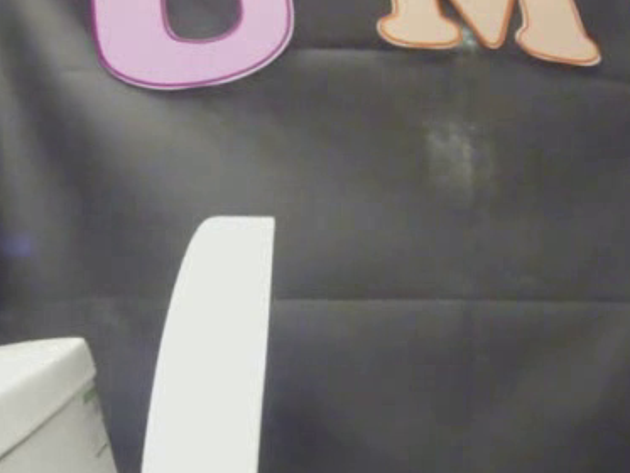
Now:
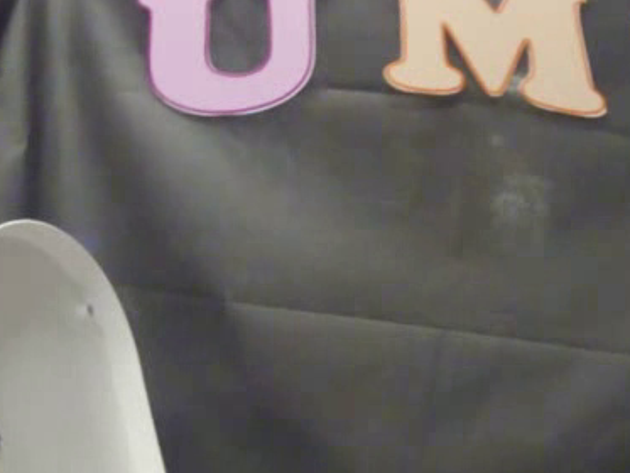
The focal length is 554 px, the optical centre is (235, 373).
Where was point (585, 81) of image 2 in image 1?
[577, 30]
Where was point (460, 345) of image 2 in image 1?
[491, 316]
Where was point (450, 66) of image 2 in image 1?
[444, 19]
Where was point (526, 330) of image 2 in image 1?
[554, 292]
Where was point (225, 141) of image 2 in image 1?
[198, 116]
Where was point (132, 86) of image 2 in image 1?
[79, 65]
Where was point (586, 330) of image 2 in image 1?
[612, 285]
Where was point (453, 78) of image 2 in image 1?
[449, 31]
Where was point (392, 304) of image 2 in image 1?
[415, 281]
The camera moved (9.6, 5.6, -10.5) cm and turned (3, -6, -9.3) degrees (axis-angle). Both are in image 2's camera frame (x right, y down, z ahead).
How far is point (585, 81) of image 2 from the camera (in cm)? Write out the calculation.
In image 1: (577, 30)
Lens distortion: too large to triangulate
Depth by eye ≈ 60.8 cm
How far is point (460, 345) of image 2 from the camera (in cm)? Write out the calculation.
In image 1: (491, 316)
Lens distortion: too large to triangulate
Depth by eye ≈ 75.0 cm
